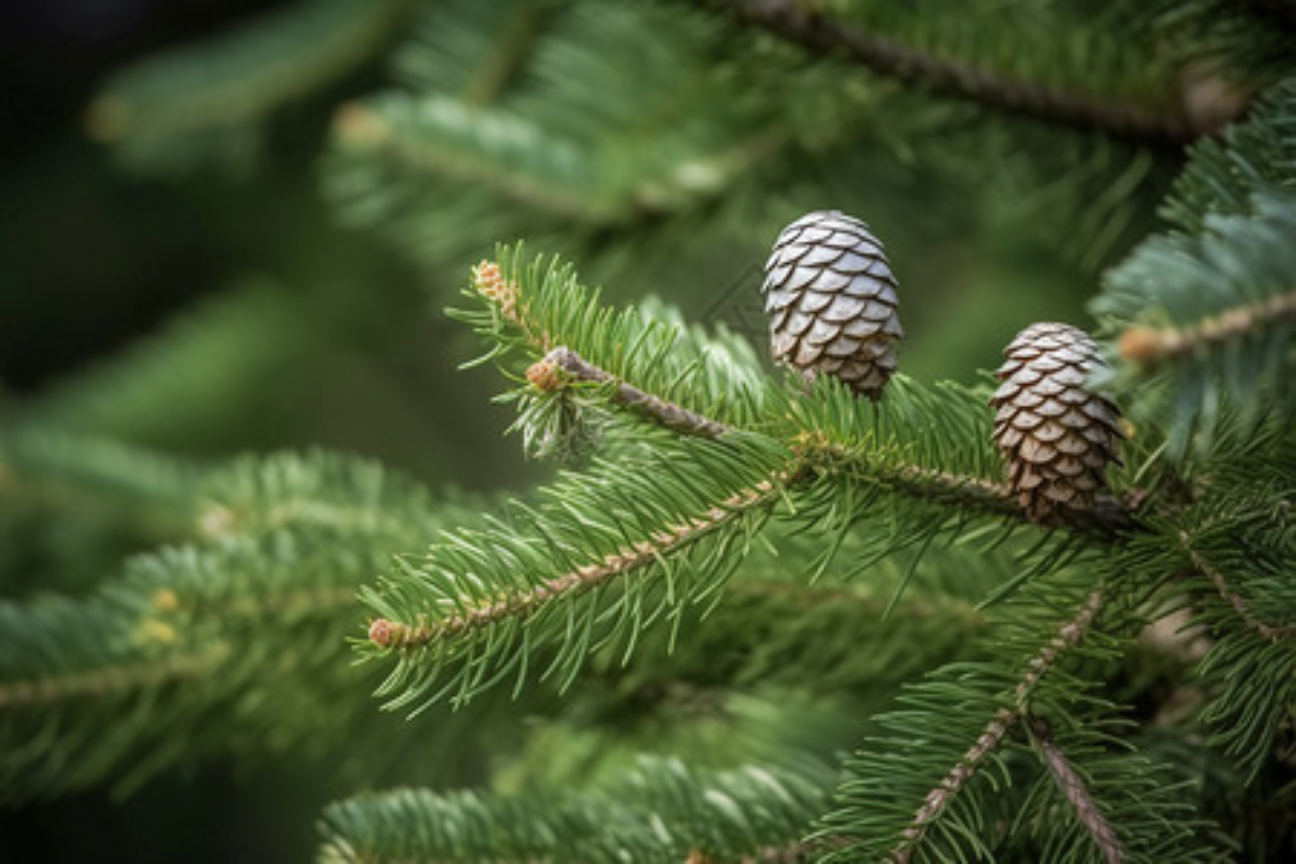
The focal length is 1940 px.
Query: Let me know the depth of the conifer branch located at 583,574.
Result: 48.9 cm
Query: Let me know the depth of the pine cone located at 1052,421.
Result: 48.2 cm
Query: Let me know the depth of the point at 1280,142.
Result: 54.2 cm
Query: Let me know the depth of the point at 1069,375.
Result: 49.1 cm
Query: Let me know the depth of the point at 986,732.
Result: 49.5 cm
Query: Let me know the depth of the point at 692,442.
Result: 48.8 cm
